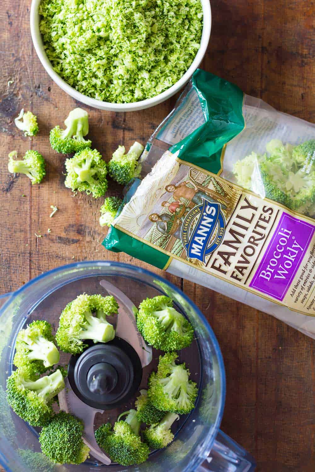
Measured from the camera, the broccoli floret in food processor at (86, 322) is 21.7 in away.
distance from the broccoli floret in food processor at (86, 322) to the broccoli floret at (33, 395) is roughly 3.0 in
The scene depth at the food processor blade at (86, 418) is 21.9 in.
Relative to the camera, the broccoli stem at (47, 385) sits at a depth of 21.4 in.
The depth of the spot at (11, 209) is 24.7 in.
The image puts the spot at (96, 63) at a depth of 22.2 in.
